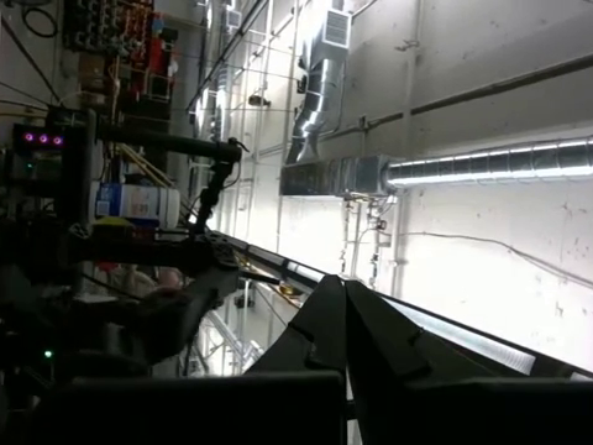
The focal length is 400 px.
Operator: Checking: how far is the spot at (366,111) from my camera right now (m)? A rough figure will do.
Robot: It's 3.7 meters away.
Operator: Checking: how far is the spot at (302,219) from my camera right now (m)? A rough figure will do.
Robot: It's 4.3 meters away.
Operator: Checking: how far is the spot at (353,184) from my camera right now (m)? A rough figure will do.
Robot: It's 3.2 meters away.
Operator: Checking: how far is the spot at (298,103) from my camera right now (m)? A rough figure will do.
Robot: It's 4.6 meters away.
